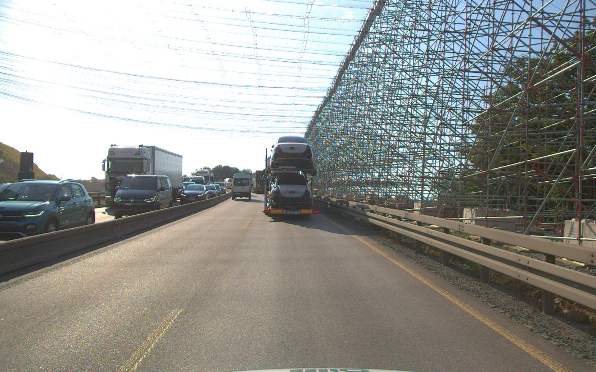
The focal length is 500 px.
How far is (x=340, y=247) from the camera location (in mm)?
12657

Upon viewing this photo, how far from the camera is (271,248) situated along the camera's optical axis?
12463mm

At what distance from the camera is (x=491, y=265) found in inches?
291

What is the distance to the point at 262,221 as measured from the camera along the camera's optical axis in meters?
21.9

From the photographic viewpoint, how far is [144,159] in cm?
3172

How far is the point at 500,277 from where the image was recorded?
27.3 feet

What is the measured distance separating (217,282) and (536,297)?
186 inches

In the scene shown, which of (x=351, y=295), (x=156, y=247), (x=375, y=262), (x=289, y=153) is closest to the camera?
(x=351, y=295)

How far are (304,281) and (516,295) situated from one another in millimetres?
3173

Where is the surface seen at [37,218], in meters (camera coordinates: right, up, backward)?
(-6.23, -0.80, -11.77)

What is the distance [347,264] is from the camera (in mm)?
10046

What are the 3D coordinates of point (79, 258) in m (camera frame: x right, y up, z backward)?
(-4.58, -1.48, -10.30)

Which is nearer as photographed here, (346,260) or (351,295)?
(351,295)

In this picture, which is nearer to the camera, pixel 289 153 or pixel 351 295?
pixel 351 295

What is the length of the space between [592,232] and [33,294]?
12.3 m

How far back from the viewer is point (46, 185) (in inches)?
521

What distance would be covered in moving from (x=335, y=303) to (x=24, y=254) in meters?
5.93

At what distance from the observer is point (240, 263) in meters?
9.83

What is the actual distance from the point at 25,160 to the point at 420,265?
21508mm

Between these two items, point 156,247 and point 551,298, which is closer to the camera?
point 551,298

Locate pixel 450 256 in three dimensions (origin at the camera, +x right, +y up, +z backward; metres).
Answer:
(3.07, -1.46, -10.41)

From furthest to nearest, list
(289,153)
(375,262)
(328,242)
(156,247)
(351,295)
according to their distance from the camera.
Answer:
(289,153) > (328,242) > (156,247) > (375,262) > (351,295)

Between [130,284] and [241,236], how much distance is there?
7.52 metres
